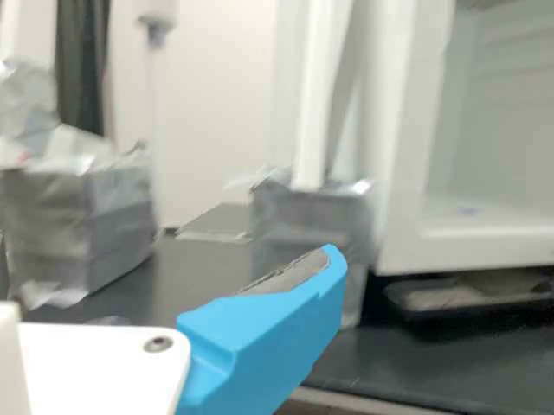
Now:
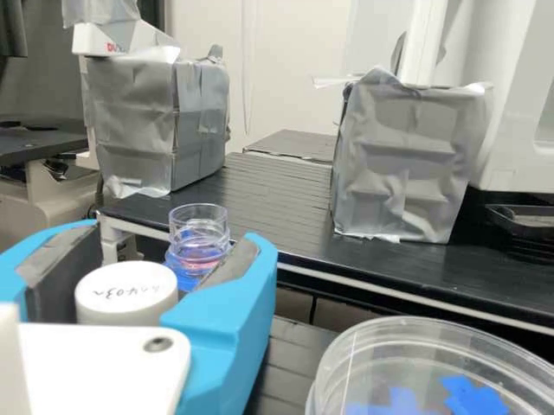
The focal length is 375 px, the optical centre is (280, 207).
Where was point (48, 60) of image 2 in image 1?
out of view
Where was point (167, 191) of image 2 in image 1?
[84, 293]
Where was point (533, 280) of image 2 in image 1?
[428, 361]
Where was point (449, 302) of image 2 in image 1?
[351, 395]
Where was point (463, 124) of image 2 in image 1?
[353, 220]
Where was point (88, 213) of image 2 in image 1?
hidden
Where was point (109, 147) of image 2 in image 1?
[24, 253]
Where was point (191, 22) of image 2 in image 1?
[131, 101]
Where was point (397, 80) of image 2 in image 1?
[288, 188]
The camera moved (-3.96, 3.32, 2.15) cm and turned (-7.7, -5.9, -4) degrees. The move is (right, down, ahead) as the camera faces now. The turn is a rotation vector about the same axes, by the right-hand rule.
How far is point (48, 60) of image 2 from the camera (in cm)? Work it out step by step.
In image 1: out of view, so can't triangulate
Estimated depth ≈ 85.6 cm
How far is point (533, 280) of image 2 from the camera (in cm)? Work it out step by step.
In image 1: (428, 361)
Lens distortion: small
Without the rotation = (428, 361) rotated by (7.7, 5.9, 4) degrees = (457, 321)
Disparity in x = 457 - 533 = -76 px
Pixels from centre = 457 - 280 = 177 px
Depth = (focal length · move right - pixels from centre · move ahead) / disparity = (375 · (-3.96) - 177 · 2.15) / (-76) = (-1485 - 380.55) / (-76) = -1865.55 / (-76) = 24.5 cm
